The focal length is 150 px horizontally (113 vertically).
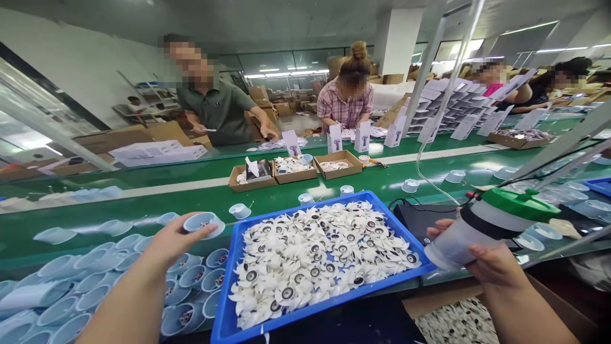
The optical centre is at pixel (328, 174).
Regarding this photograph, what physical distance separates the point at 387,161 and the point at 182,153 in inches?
54.30

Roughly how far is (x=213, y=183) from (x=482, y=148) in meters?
1.473

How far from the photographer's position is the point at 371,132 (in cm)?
122.1

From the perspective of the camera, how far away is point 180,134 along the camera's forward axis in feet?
6.040

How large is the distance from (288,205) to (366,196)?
0.336 meters

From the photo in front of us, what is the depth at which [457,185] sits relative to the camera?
2.182 ft

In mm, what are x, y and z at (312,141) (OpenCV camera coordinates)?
(-126, -354, 1214)

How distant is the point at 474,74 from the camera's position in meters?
1.285

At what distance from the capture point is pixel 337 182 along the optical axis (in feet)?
2.565

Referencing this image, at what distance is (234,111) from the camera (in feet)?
3.611

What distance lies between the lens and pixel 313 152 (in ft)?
3.871

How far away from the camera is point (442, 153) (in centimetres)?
89.1

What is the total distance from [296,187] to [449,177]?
0.707m

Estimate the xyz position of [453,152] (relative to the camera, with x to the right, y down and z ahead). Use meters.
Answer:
(0.745, -0.170, 0.901)

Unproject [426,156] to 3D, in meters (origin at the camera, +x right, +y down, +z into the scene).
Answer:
(0.557, -0.133, 0.860)

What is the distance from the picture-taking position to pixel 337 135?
0.857m

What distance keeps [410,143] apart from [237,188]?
119.4 centimetres
